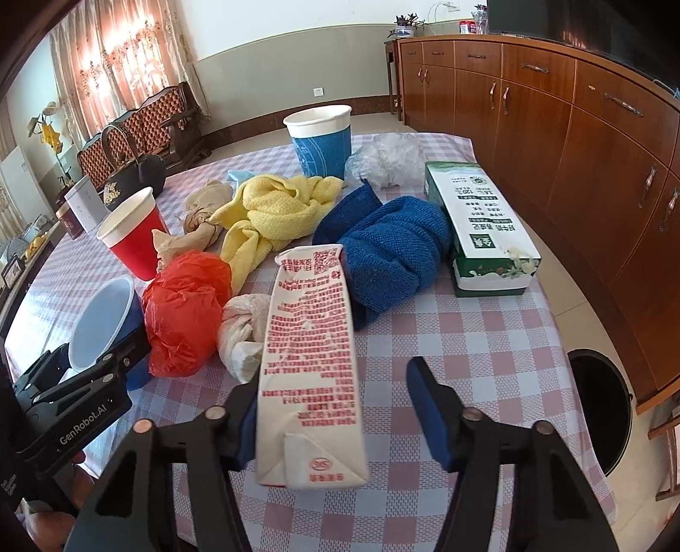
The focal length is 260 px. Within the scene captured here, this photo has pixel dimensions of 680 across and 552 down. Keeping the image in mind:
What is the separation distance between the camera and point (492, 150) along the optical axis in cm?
96.5

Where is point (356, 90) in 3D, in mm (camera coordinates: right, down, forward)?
(152, -1788, 2073)

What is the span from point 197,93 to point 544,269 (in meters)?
2.861

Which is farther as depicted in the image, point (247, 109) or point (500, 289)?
point (247, 109)

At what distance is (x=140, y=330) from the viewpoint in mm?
122

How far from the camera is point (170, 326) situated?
11.9cm

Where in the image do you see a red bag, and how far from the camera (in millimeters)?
[185,311], 123 millimeters

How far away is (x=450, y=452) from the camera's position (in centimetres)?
5.8

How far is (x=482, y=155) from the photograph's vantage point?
105.8cm

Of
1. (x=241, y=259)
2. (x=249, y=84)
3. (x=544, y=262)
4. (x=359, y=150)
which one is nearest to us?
(x=241, y=259)

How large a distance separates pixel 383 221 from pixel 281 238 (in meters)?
0.080

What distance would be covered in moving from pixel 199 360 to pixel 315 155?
207 millimetres

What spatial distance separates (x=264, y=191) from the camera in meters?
0.193

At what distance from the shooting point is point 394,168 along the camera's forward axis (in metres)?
0.237

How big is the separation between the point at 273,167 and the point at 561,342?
15.62 inches

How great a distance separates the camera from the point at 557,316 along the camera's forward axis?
596 millimetres

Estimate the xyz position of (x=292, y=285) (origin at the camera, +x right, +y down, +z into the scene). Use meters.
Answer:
(-0.021, 0.004, 0.117)

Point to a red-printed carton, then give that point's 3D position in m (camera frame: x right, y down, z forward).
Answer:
(311, 361), at (-0.010, 0.031, 0.090)

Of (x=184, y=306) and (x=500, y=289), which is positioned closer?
(x=184, y=306)
